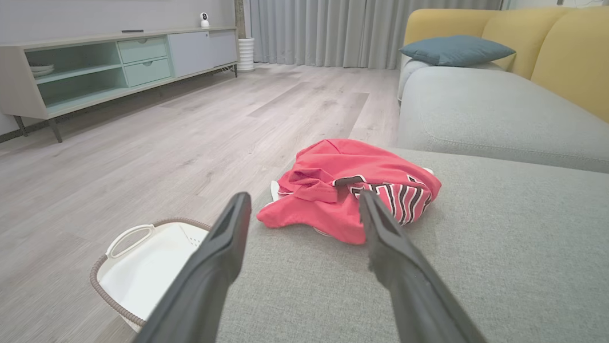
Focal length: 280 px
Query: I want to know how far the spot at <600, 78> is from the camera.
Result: 894 millimetres.
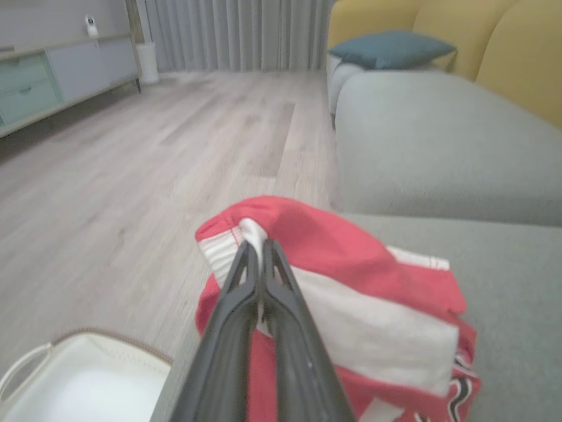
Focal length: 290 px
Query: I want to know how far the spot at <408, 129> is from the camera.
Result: 747 millimetres.
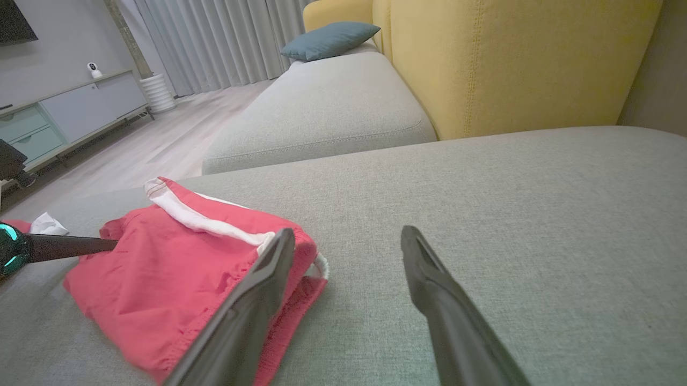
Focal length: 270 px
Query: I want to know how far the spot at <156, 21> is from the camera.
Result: 3083 millimetres.
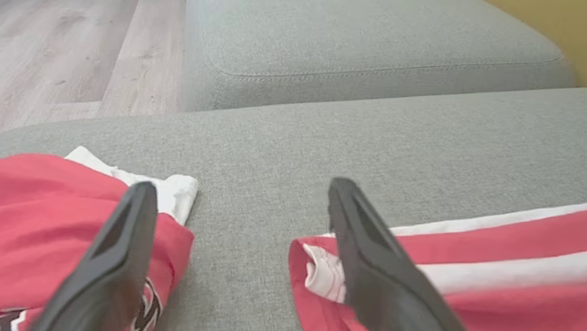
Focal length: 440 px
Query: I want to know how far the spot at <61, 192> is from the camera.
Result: 208 millimetres.
